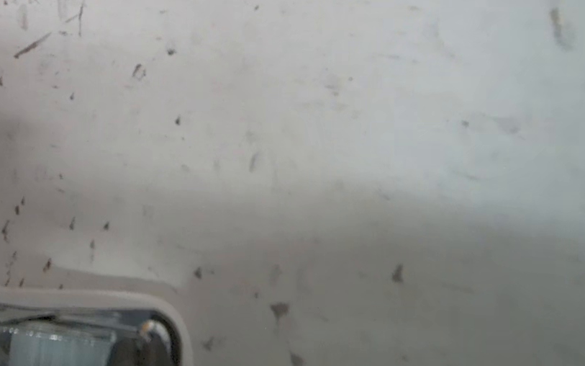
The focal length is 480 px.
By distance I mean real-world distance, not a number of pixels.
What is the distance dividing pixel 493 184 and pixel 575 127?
19mm

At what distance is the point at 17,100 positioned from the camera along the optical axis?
11.4 centimetres

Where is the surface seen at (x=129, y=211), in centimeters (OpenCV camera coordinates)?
(-3.9, 0.7, 11.5)

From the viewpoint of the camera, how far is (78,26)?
0.375ft

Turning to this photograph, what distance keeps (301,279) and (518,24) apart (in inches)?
2.70

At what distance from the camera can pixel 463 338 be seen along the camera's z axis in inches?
4.66

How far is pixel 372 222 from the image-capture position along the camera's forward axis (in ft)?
0.386

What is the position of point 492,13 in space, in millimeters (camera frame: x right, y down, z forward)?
(41, -35, 118)

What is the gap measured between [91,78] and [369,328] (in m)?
0.082

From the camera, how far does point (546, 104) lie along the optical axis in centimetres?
11.9

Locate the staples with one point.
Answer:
[50, 358]

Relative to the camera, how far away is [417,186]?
118mm

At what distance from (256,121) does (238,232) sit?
0.079 feet

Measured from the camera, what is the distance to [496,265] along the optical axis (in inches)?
4.67

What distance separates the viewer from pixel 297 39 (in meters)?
0.117
